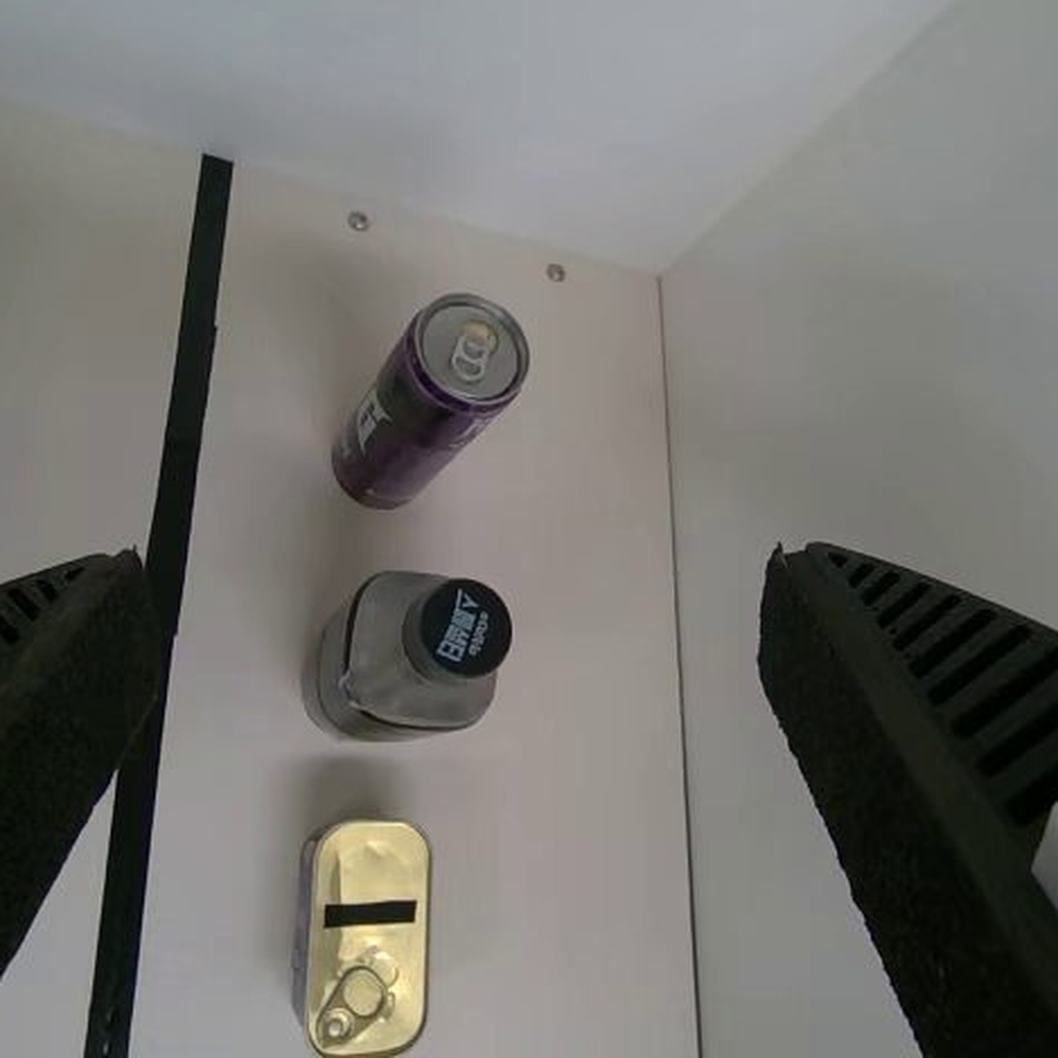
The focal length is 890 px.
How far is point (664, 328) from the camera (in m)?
0.642
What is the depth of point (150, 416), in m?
0.475
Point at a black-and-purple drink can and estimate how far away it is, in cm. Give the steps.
Position in the image: (459, 364)
Endpoints: (386, 362), (468, 443)
Size in pixels = √((468 - 386)² + (443 - 362)²) = 115 px
Real size ≈ 5.3 cm
Depth = focal length × real size / size in pixels = 890 × 5.3 / 115 = 41.0 cm
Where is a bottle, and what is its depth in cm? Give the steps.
Position in the image: (402, 664)
Endpoints: (399, 738), (415, 574)
Size in pixels = √((415 - 399)² + (738 - 574)²) = 165 px
Real size ≈ 6.9 cm
Depth = focal length × real size / size in pixels = 890 × 6.9 / 165 = 37.2 cm
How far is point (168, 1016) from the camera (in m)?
0.399
